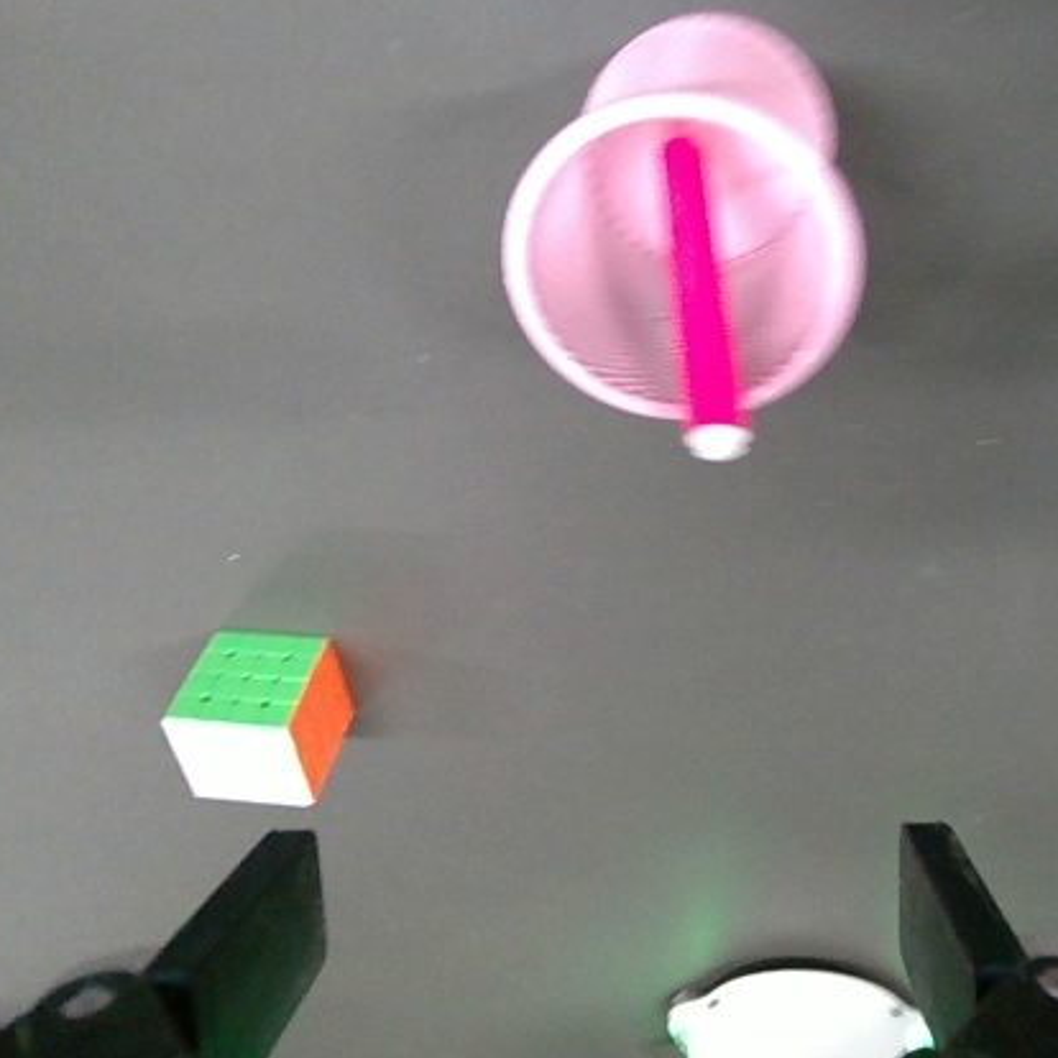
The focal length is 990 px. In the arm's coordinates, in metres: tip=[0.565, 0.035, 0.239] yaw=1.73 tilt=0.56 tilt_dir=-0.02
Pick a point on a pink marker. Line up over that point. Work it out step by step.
Pink marker: at (716, 430)
Spot straight below the gripper: (693, 430)
Gap right in the picture: about 0.008 m
Gap up in the picture: about 0.011 m
Picture right, in the arm's axes = (cos(yaw), sin(yaw)) = (cos(1.73), sin(1.73)) = (-0.159, 0.987)
Picture up, in the arm's axes = (-sin(yaw), cos(yaw)) = (-0.987, -0.159)
Move = gap right * picture right + gap up * picture up = 0.008 * (-0.159, 0.987) + 0.011 * (-0.987, -0.159) = (-0.012, 0.006) m
Target = tip + move = (0.565, 0.035) + (-0.012, 0.006) = (0.553, 0.041) m
Distance to move = sqrt((-0.012)^2 + 0.006^2) = 0.013 m
Lined up before moving (within 0.02 m)? 0.013 < 0.02, so yes
